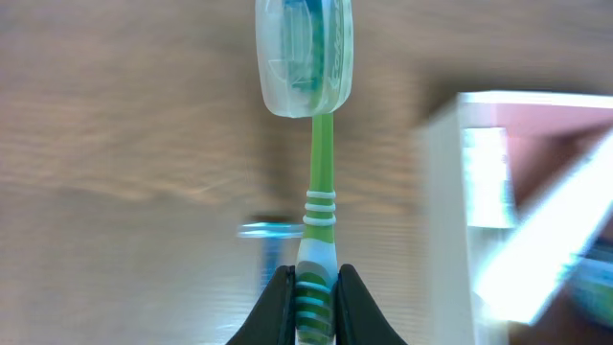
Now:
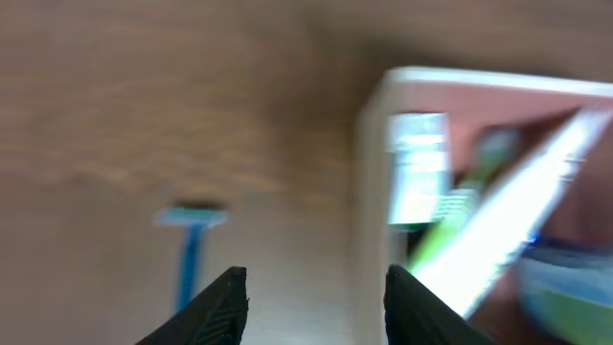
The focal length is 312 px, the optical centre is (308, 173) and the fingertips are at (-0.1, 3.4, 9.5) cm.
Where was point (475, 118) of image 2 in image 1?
[527, 131]
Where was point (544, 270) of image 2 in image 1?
[595, 266]
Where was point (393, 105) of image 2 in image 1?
[465, 121]
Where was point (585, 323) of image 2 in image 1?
out of view
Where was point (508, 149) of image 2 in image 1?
[553, 157]
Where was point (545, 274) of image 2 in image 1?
[595, 270]
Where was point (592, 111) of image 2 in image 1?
out of view
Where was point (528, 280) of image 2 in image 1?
[583, 277]
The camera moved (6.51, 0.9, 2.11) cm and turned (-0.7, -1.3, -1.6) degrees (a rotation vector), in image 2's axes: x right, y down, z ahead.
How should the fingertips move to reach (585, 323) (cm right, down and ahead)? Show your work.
Match in image 1: out of view, so can't triangulate
Estimated depth ≈ 18.7 cm
Right of the camera ≈ 16.8 cm
Down from the camera ≈ 9.1 cm
From the fingertips = (right, down, depth) − fingertips = (16.8, 9.1, 18.7) − (-0.1, 3.4, 9.5) = (16.9, 5.7, 9.2) cm
Would closing now pinch that exact spot? no
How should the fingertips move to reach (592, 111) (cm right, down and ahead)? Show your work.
Match in image 1: out of view, so can't triangulate
Estimated depth ≈ 21.3 cm
Right of the camera ≈ 19.6 cm
Down from the camera ≈ -4.3 cm
From the fingertips = (right, down, depth) − fingertips = (19.6, -4.3, 21.3) − (-0.1, 3.4, 9.5) = (19.7, -7.7, 11.8) cm
Would closing now pinch that exact spot? no
